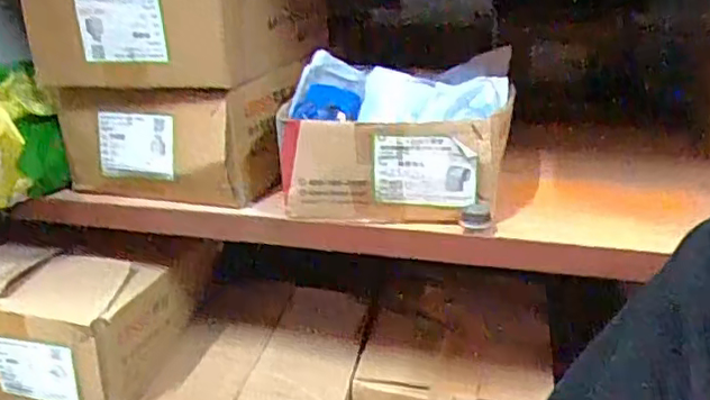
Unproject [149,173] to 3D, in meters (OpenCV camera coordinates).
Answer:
(-0.205, -0.026, 0.683)

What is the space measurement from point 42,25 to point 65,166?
0.155 m

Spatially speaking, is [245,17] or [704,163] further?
[704,163]

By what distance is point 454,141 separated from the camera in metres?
0.585

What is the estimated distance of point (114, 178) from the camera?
70.1 centimetres

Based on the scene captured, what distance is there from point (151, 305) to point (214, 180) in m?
0.172

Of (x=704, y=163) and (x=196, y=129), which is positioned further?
(x=704, y=163)

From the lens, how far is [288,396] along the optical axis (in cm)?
71.1

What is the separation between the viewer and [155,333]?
0.754m

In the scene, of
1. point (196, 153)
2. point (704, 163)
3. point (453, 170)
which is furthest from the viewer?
point (704, 163)

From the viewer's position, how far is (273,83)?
0.709 meters

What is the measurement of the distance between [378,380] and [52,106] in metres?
0.444

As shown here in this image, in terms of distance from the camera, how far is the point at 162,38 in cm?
61.0

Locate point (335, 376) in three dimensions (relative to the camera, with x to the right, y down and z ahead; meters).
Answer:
(-0.022, 0.195, 0.753)

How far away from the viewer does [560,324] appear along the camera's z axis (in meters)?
0.599

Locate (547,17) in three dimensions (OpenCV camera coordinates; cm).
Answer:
(16.7, -15.8, 59.1)

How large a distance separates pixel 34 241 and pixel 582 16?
2.020 ft

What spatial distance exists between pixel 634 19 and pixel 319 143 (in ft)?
1.003

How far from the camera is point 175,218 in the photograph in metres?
0.678

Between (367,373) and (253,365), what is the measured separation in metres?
0.131

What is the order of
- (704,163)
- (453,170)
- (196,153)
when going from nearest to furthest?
(453,170) < (196,153) < (704,163)

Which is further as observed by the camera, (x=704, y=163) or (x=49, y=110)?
(x=704, y=163)

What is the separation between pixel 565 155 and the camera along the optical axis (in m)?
0.772
